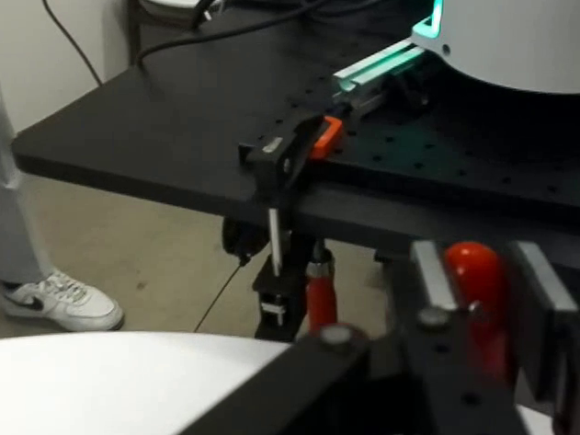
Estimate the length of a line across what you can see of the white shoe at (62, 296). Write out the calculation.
Real span ~ 10.8 cm
Endpoints: (56, 324), (68, 275)
Span in the image = sqrt((68 - 56)**2 + (324 - 275)**2) = 50 px
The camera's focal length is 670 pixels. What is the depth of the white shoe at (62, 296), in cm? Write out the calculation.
Depth = focal length * real span / span in the image = 670 * 10.8 / 50 = 144.7 cm
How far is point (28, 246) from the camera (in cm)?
136.4
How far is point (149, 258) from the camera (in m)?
1.669
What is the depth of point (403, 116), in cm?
44.8
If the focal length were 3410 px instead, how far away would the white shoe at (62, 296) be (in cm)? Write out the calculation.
Depth = focal length * real span / span in the image = 3410 * 10.8 / 50 = 736.6 cm
